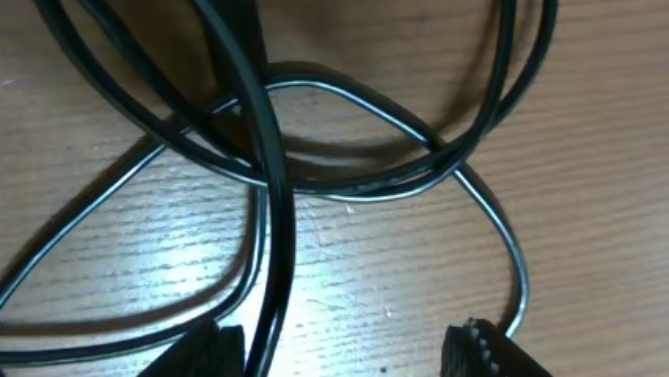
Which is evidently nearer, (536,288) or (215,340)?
(215,340)

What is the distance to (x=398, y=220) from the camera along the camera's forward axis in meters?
0.16

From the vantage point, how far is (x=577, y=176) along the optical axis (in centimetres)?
17.4

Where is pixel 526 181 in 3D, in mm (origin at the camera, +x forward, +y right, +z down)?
(170, 65, -2)

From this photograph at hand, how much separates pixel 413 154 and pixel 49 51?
10.3 centimetres

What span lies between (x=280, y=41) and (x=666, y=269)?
0.569ft

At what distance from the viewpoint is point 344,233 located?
161 millimetres

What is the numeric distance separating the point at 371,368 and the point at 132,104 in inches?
4.62

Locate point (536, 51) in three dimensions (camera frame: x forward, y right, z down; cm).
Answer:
(15.1, 6.1, -4.2)

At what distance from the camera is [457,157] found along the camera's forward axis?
15.3 cm

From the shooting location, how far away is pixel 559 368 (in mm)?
202

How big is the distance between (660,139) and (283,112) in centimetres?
13.4

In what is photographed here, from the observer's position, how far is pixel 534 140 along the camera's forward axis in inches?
6.50

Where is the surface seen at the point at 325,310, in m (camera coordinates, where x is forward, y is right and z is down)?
(0.168, -0.003, 0.040)

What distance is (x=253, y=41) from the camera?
0.13m

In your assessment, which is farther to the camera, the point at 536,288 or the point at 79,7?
the point at 536,288

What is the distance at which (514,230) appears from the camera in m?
0.17

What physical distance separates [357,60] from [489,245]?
0.08 meters

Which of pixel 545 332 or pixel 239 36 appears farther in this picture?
pixel 545 332

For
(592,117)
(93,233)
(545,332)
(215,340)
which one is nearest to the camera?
(215,340)

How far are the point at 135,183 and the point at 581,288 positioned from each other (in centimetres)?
16.1

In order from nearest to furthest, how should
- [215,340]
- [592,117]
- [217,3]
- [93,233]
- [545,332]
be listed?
[215,340] → [217,3] → [93,233] → [592,117] → [545,332]

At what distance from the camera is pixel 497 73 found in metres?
0.15
